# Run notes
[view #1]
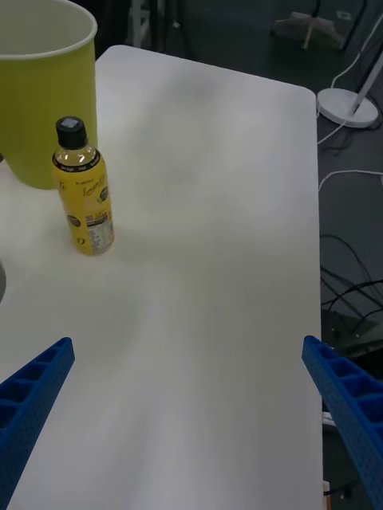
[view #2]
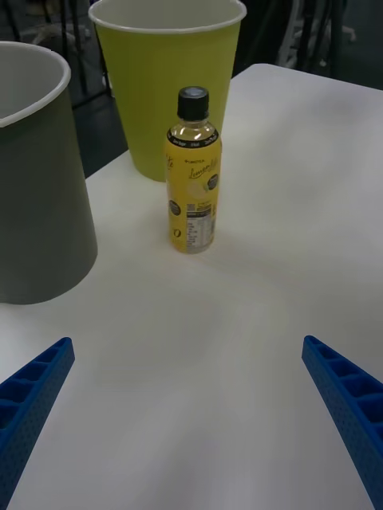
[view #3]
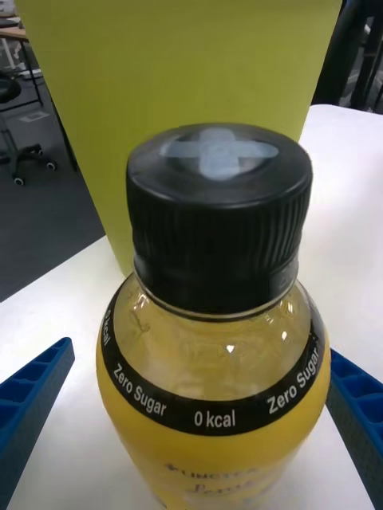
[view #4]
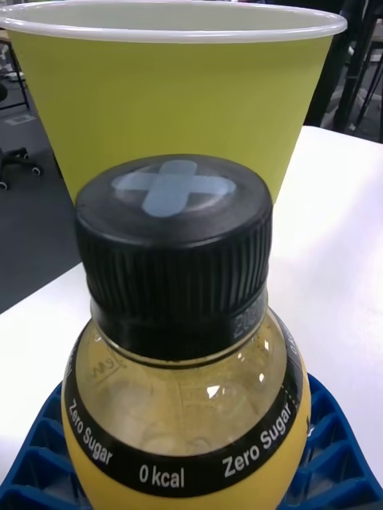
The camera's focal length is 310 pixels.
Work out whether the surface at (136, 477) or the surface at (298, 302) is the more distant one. surface at (298, 302)
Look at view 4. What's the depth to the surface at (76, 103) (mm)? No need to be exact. 152
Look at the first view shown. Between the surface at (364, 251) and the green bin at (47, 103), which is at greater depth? surface at (364, 251)
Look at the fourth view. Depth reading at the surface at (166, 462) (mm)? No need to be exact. 69
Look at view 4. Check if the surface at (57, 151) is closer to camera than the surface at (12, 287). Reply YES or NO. YES
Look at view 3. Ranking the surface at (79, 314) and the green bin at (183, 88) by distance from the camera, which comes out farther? surface at (79, 314)
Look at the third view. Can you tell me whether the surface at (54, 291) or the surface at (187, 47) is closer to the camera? surface at (187, 47)
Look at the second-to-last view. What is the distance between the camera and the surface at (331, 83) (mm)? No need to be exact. 1078
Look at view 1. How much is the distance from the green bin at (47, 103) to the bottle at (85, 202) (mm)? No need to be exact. 158
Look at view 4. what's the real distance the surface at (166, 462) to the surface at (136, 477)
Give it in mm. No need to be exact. 8
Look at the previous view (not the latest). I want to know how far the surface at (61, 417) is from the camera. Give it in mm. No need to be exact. 216
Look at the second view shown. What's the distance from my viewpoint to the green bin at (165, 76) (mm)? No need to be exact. 392
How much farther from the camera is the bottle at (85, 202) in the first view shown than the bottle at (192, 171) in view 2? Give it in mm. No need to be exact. 60
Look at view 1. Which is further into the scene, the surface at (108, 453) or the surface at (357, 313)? surface at (357, 313)
